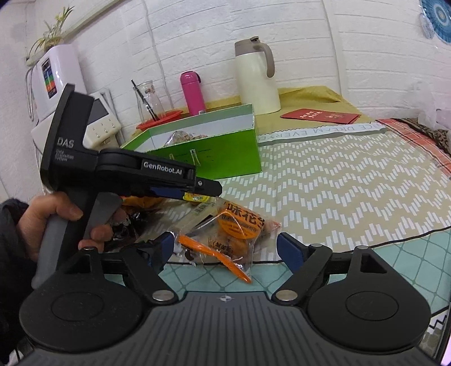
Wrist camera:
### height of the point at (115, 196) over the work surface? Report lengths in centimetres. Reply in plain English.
It's 8.0 centimetres up.

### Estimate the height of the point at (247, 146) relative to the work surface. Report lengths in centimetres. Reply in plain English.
It's 4.5 centimetres up.

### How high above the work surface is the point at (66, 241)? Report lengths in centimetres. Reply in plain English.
Its height is 7.7 centimetres.

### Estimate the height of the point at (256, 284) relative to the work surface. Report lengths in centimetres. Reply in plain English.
It's 0.0 centimetres up.

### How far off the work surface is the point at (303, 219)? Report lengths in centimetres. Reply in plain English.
Its height is 0.0 centimetres.

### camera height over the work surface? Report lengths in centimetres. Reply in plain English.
The camera is at 15.2 centimetres.

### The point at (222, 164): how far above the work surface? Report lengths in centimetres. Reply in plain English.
It's 2.5 centimetres up.

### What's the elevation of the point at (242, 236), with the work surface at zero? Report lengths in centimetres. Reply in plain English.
Its height is 4.3 centimetres.

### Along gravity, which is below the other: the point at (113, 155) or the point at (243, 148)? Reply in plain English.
The point at (243, 148) is lower.

